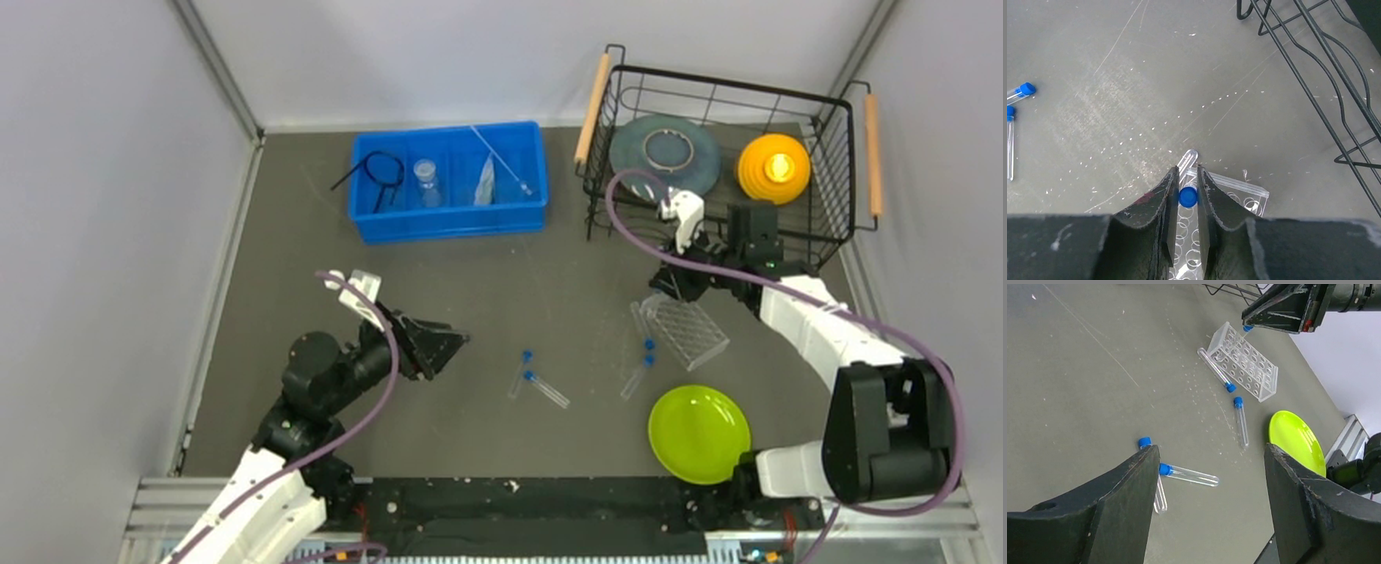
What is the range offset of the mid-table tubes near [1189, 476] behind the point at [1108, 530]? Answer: 11.0 inches
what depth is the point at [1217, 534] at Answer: 13.8 inches
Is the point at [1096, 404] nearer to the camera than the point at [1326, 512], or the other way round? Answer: the point at [1326, 512]
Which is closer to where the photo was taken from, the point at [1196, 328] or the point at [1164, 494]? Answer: the point at [1164, 494]
